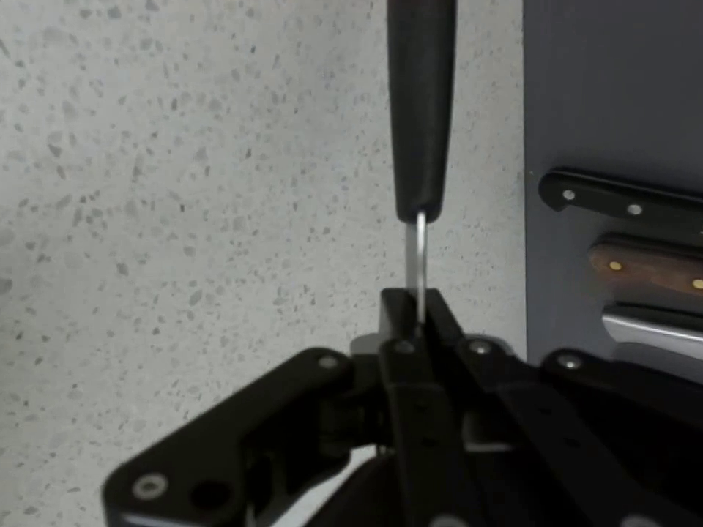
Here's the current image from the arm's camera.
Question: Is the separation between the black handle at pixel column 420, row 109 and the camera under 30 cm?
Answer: yes

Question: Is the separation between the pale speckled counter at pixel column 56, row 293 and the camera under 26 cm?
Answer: yes

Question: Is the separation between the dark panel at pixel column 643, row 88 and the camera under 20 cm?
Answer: no

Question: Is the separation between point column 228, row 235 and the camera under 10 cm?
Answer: no

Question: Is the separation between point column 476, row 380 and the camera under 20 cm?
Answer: yes

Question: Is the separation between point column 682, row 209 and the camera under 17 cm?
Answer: no

